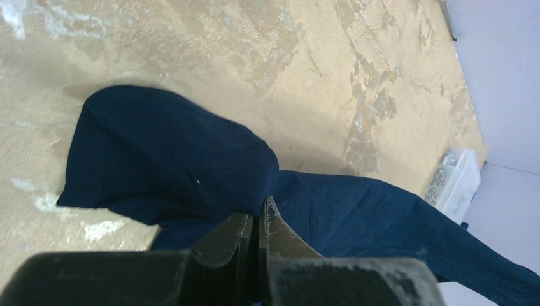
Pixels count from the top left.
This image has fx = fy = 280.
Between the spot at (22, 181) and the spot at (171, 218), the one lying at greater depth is the spot at (171, 218).
